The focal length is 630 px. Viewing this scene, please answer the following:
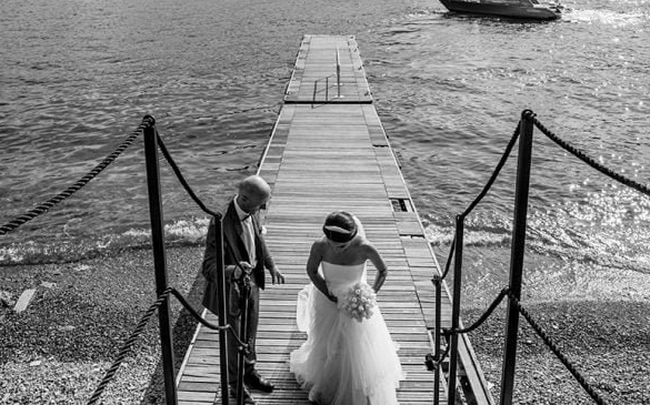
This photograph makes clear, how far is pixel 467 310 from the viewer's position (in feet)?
33.2

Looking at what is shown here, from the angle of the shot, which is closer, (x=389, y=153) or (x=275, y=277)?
(x=275, y=277)

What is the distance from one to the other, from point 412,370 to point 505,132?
16.0 meters

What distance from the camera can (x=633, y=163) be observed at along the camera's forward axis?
1791cm

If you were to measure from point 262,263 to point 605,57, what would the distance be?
34156 mm

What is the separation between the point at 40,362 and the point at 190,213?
5989 mm

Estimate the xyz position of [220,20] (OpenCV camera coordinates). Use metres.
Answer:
(-8.86, -15.50, 52.69)

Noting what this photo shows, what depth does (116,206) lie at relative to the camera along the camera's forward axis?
48.3ft

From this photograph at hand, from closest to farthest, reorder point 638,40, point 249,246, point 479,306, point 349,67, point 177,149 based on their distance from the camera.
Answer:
point 249,246 → point 479,306 → point 177,149 → point 349,67 → point 638,40

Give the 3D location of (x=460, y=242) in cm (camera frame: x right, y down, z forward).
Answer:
(121, 35, 560)

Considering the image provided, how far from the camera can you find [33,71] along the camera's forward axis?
3219 cm

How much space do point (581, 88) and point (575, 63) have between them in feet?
20.5

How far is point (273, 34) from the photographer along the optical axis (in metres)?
44.2

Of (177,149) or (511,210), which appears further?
(177,149)

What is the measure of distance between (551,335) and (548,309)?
33.8 inches

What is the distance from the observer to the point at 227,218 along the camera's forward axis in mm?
5538

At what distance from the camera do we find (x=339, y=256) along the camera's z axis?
562cm

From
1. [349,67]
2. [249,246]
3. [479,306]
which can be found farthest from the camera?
[349,67]

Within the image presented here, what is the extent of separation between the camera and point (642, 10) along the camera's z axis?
5791cm

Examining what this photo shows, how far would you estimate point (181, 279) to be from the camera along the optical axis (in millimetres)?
11155

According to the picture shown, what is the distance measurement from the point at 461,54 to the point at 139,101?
1917 centimetres

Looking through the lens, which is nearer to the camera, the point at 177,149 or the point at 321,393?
the point at 321,393

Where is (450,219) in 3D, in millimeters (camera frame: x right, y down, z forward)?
(2792, 357, 13960)
